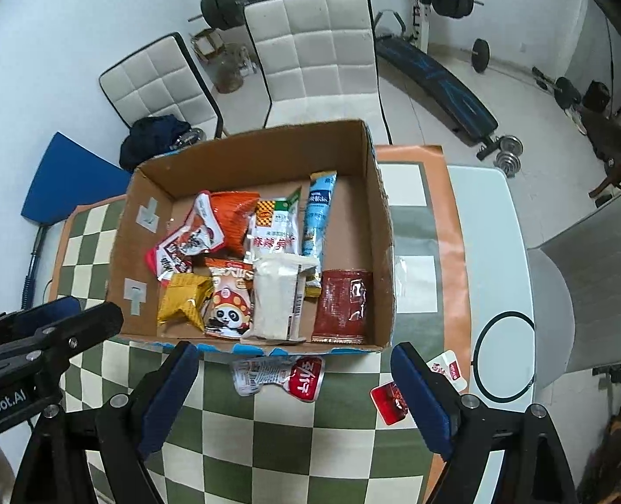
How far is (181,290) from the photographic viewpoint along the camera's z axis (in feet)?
1.112

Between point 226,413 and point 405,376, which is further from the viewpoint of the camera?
point 226,413

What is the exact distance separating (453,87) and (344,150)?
1.410 metres

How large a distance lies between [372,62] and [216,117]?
662 millimetres

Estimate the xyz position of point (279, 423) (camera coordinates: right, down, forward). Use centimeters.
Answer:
(-3.9, 22.6, 30.3)

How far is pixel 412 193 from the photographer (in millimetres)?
389

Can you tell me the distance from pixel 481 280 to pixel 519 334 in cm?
10.9

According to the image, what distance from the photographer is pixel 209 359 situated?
13.76 inches

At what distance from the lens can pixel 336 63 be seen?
2.516 ft

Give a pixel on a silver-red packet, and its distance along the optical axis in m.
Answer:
(277, 376), 0.320 m

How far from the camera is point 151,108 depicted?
2.937 feet

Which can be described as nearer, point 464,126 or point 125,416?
point 125,416

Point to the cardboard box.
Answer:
[376, 219]

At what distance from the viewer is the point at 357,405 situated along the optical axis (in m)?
0.300

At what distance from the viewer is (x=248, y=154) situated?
35.7 centimetres

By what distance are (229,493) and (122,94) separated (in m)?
1.354

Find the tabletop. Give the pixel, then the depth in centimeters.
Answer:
[277,455], 28.9 centimeters

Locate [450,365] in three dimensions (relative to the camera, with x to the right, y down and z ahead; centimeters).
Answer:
(18.7, 14.5, 29.8)

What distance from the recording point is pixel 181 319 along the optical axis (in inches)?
14.53

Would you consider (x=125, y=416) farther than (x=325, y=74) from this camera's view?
No
